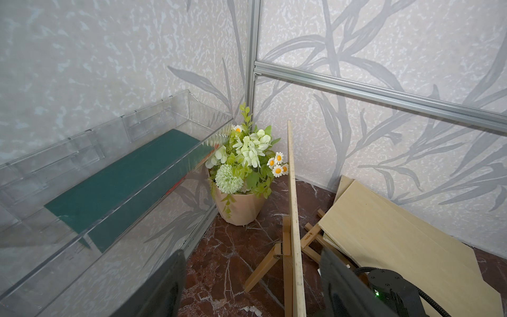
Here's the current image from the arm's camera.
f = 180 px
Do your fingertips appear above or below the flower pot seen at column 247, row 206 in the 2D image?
below
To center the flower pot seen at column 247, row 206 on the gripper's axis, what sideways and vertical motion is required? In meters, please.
0.015 metres to the left; 0.250 metres down
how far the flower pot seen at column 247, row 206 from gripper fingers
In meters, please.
0.408 metres
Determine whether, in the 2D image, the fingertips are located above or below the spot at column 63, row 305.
above
